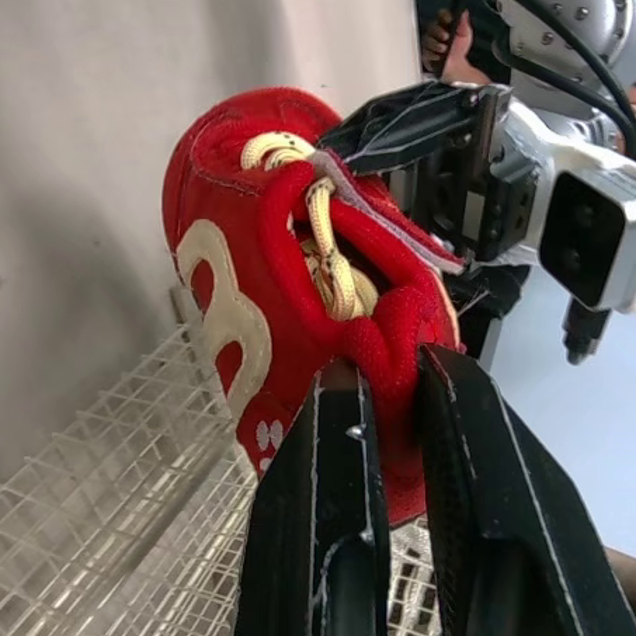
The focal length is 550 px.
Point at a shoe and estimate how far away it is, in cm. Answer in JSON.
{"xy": [305, 266], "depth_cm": 11.0}
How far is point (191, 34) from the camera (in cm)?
28.7
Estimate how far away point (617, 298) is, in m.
0.19
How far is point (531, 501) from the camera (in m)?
0.06
